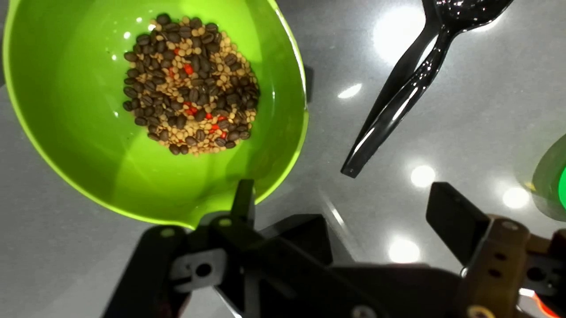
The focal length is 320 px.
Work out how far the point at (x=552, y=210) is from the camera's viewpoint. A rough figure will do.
33cm
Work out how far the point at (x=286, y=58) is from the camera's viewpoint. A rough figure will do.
22cm
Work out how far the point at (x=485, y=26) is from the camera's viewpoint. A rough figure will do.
26cm
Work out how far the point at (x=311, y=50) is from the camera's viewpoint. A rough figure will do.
27cm
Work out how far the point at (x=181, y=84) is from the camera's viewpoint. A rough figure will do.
27cm
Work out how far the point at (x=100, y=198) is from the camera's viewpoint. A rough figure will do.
24cm
